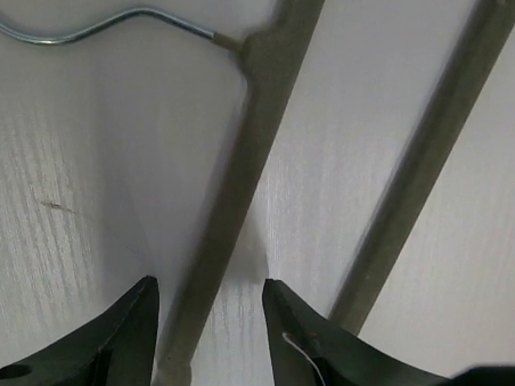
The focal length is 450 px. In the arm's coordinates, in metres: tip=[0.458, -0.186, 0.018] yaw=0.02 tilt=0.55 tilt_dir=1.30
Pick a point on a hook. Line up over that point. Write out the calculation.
Hook: pixel (157, 14)
Where the gripper would land: (209, 278)
Error right in the image ≈ -0.016 m
Error up in the image ≈ 0.085 m
Image right, in the arm's axes = (cos(yaw), sin(yaw)) = (cos(0.02), sin(0.02)) = (1.000, 0.020)
Image up, in the arm's axes = (-sin(yaw), cos(yaw)) = (-0.020, 1.000)
Move = error right × image right + error up × image up = -0.016 × (1.000, 0.020) + 0.085 × (-0.020, 1.000) = (-0.018, 0.085) m
Goal = tip + move = (0.458, -0.186) + (-0.018, 0.085) = (0.440, -0.101) m
Length of the move = √((-0.018)² + 0.085²) = 0.087 m
Lined up already (within 0.02 m)? 0.087 ≥ 0.02, so no
